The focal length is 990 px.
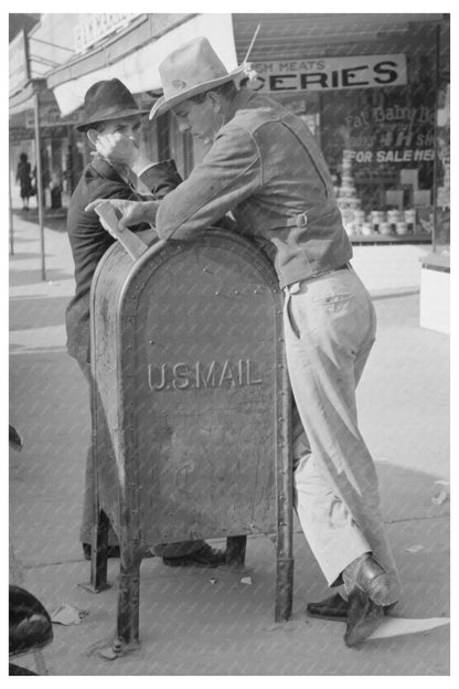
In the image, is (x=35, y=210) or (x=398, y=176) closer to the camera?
(x=398, y=176)

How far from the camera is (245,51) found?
43.2ft

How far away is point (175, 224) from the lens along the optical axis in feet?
11.6

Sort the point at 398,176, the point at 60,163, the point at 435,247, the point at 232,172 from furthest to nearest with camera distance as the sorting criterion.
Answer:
the point at 60,163
the point at 398,176
the point at 435,247
the point at 232,172

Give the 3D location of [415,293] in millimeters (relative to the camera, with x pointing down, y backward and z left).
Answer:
(-631, -12133, -2287)

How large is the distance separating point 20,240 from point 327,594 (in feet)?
66.3

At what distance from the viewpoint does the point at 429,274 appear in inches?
385

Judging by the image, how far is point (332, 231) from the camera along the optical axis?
12.3 feet

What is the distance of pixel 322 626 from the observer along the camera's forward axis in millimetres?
3887

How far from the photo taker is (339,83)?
12945mm

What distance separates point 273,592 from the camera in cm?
425

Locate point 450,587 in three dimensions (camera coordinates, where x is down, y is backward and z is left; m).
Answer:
(1.03, -4.16, -0.93)

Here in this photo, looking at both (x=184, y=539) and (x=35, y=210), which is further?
(x=35, y=210)

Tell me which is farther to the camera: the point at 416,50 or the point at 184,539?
the point at 416,50

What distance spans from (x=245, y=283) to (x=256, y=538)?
1.67m

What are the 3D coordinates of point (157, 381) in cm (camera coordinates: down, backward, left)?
(14, -371, 27)

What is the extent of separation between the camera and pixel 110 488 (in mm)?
3988

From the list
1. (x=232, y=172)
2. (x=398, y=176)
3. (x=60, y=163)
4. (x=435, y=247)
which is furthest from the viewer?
(x=60, y=163)

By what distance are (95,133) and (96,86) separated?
8.4 inches

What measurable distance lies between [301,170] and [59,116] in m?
21.7

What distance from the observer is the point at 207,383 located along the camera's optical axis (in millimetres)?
3770

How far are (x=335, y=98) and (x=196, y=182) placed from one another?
34.6 feet

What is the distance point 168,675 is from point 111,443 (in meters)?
0.92
